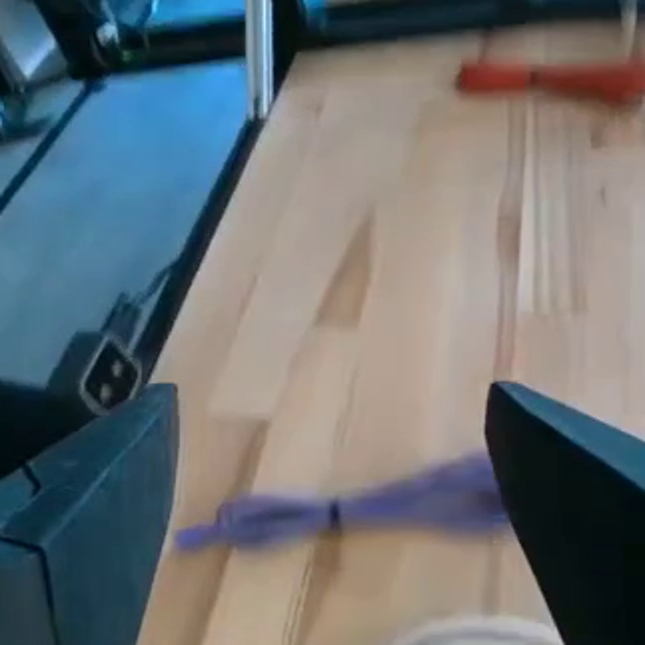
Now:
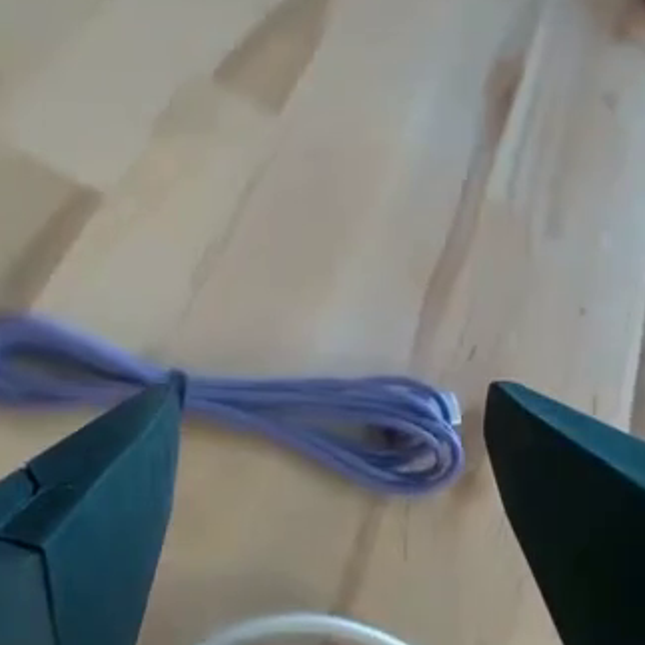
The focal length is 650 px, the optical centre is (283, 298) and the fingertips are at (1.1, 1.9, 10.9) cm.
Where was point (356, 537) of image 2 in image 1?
[487, 568]
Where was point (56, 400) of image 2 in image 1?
[273, 534]
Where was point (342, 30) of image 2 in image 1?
[384, 256]
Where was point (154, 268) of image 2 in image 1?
[310, 445]
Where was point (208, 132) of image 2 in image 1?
[319, 356]
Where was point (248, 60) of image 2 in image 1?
[330, 305]
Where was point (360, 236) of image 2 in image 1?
[431, 376]
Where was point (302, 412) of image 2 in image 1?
[423, 498]
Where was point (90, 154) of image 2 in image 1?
[258, 399]
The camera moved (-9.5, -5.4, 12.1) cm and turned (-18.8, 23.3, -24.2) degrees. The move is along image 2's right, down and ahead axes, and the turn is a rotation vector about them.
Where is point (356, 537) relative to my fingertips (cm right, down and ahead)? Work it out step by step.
Match in image 1: (487, 568)
Lens distortion: small
Without the rotation = (487, 568) rotated by (18.8, -23.3, 24.2) degrees = (143, 342)
Disparity in x = 143 − 356 = -213 px
Pixels from centre = 143 − 283 = -140 px
Depth = (focal length × move right − pixels from centre × move ahead) / disparity = (650 × (-9.5) − (-140) × 12.1) / (-213) = (-6175 − (-1694)) / (-213) = -4481 / (-213) = 21.0 cm
Right of the camera = (x − centre x) × depth / focal length = (356 − 283) × 21.0 / 650 = 2.4 cm
Down from the camera = (y − centre y) × depth / focal length = (537 − 298) × 21.0 / 650 = 7.7 cm
Offset = (right, down, depth) − fingertips = (2.4, 7.7, 21.0) − (1.1, 1.9, 10.9) = (1.3, 5.8, 10.1) cm
Would closing now pinch that exact spot? no
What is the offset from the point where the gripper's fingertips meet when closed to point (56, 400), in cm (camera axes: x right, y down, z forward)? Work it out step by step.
Match in image 1: (273, 534)
Lens distortion: small
Without the rotation = (273, 534) rotated by (18.8, -23.3, 24.2) degrees = (-54, 244)
Disparity in y = 244 − 400 = -156 px
Pixels from centre = 244 − 298 = -54 px
Depth = (focal length × move down − pixels from centre × move ahead) / disparity = (650 × (-5.4) − (-54) × 12.1) / (-156) = (-3510 − (-653.4)) / (-156) = -2856.6 / (-156) = 18.3 cm
Right of the camera = (x − centre x) × depth / focal length = (56 − 283) × 18.3 / 650 = -6.4 cm
Down from the camera = (y − centre y) × depth / focal length = (400 − 298) × 18.3 / 650 = 2.9 cm
Offset = (right, down, depth) − fingertips = (-6.4, 2.9, 18.3) − (1.1, 1.9, 10.9) = (-7.5, 1.0, 7.4) cm
Would closing now pinch that exact spot? no
